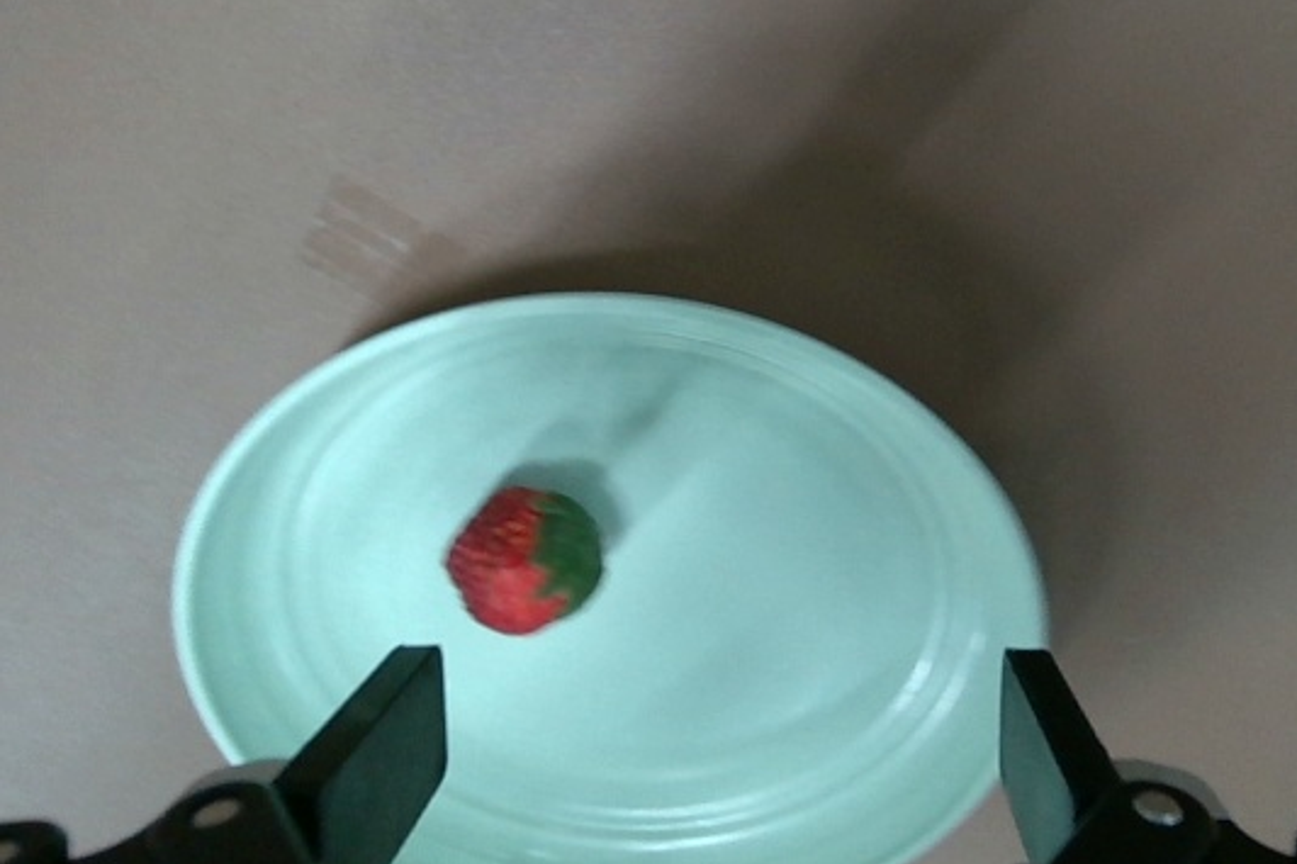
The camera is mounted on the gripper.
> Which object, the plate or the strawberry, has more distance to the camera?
Farther: the plate
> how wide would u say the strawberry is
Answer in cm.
Somewhere near 3.1 centimeters.
